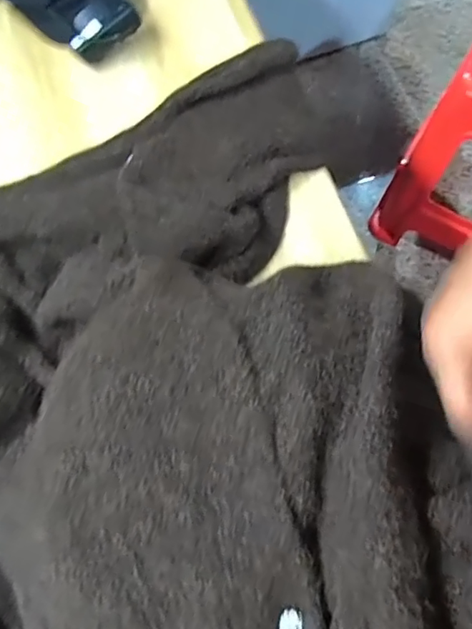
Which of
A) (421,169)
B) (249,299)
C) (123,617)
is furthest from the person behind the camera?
(421,169)

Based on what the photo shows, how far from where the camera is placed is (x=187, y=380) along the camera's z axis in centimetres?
38.7

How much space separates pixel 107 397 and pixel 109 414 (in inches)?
0.49

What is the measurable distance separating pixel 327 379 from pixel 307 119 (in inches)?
16.39

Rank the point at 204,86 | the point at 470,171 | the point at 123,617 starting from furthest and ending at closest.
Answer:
the point at 470,171 → the point at 204,86 → the point at 123,617

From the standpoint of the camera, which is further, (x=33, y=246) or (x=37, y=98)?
(x=37, y=98)

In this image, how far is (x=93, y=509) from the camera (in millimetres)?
343

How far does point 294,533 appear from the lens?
1.113 feet

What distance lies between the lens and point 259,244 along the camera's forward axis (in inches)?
23.03

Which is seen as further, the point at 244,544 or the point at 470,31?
the point at 470,31

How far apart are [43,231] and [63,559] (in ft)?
1.185

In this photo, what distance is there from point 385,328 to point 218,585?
20.8 centimetres

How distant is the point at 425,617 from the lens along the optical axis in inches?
11.86

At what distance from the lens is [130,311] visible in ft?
1.431

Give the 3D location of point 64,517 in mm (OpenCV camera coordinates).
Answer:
(-101, 120, 339)

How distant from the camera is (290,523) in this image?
34.1cm

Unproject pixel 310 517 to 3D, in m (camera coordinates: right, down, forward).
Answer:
(0.046, 0.125, 0.347)

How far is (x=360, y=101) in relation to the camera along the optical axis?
5.168ft

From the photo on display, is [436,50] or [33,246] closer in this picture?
[33,246]

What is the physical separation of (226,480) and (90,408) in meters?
0.103

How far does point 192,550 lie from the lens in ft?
1.124

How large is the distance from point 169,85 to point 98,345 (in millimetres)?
494

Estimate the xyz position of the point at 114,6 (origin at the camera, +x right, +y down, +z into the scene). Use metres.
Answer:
(-0.162, -0.411, 0.703)
